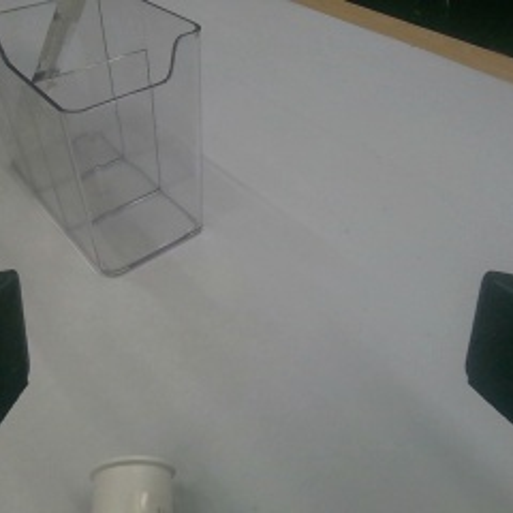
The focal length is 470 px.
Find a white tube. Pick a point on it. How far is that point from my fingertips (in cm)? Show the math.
Where the fingertips would meet: at (233, 283), depth: about 11.2 cm
White tube: at (133, 486), depth: about 13.4 cm
Ahead = object depth - fingertip depth = 13.4 - 11.2 = 2.2 cm
Right of the fingertips: about -2.7 cm
Down from the fingertips: about 6.0 cm
Distance = sqrt(ahead^2 + right^2 + down^2) = sqrt(2.2^2 + (-2.7)^2 + 6.0^2) = 6.9 cm
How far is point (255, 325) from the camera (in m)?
0.203
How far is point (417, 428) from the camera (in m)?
0.170
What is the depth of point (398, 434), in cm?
16.8
